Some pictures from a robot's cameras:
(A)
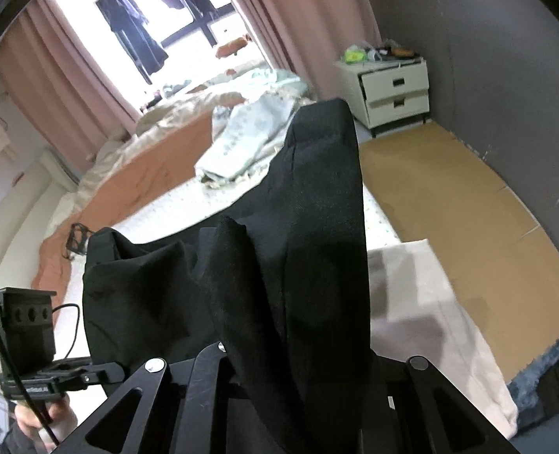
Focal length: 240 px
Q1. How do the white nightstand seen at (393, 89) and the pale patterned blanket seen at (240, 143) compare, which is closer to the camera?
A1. pale patterned blanket

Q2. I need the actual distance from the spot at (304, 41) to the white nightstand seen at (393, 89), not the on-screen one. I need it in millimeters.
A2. 608

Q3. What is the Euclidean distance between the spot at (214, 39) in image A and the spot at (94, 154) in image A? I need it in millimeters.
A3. 1524

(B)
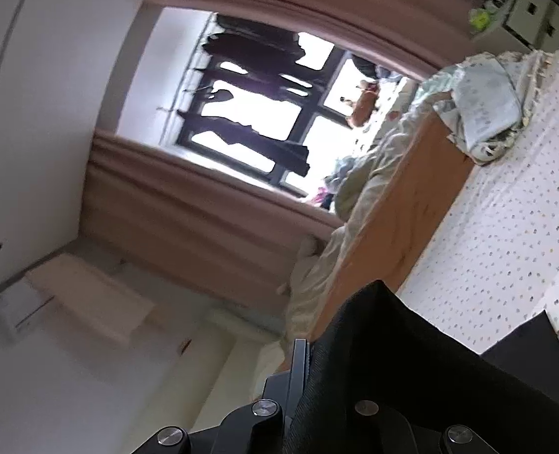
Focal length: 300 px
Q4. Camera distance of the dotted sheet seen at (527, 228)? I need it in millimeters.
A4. 371

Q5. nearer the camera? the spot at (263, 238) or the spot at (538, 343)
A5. spot at (538, 343)

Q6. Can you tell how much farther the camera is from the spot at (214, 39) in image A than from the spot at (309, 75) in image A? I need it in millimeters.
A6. 458

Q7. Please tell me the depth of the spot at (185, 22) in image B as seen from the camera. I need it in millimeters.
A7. 1920

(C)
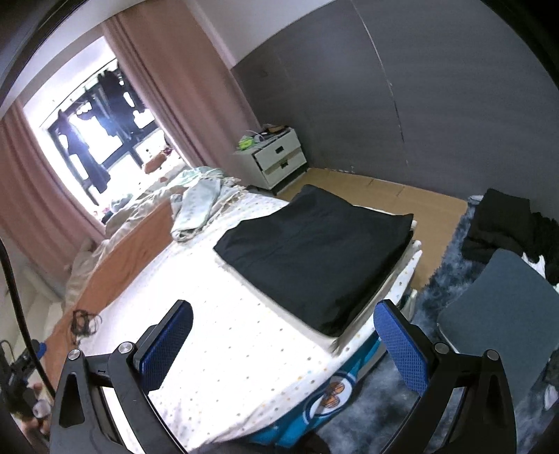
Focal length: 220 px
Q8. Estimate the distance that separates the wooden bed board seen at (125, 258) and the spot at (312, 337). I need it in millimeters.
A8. 1051

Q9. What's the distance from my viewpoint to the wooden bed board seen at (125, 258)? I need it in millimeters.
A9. 926

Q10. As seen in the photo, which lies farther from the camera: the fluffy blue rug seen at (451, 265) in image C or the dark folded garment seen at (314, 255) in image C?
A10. fluffy blue rug

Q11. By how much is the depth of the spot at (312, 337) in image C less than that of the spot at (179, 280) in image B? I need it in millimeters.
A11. 1726

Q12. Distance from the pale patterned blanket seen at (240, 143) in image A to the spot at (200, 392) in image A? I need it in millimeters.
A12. 740

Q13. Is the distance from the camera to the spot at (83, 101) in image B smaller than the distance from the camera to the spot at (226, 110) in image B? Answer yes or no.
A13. yes

